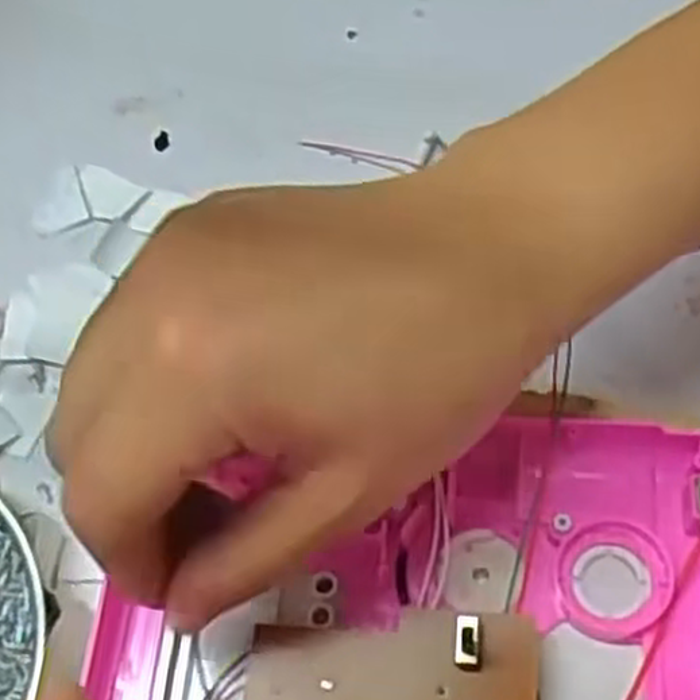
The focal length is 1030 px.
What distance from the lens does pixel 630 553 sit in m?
0.273

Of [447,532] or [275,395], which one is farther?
[447,532]

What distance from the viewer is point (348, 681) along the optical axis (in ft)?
0.847

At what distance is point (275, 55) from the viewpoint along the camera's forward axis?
1.404ft

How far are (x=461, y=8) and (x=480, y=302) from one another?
0.254 m

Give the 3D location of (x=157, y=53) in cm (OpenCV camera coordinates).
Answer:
(-7.9, -12.1, 42.9)

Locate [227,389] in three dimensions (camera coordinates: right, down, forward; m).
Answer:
(-0.023, 0.008, 0.197)

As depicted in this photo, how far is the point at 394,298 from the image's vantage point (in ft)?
0.681

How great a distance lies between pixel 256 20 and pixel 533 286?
26.0 cm

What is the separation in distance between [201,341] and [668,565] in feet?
0.484

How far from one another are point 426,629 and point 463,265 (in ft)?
0.330

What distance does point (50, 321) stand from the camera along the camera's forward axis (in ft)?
1.175

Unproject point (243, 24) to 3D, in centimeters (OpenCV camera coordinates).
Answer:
(-4.4, -13.5, 43.6)

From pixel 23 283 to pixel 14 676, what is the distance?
0.140 m

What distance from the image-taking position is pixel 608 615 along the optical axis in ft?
0.880

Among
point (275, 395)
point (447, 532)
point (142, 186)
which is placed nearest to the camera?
point (275, 395)

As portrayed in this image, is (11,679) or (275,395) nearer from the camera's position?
(275,395)

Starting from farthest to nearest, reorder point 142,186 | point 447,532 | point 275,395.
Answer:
point 142,186 > point 447,532 > point 275,395

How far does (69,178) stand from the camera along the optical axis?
0.398m

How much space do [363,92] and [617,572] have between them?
0.780ft

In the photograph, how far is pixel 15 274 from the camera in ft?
1.217

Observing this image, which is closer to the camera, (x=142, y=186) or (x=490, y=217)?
(x=490, y=217)

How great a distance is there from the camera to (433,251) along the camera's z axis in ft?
0.702
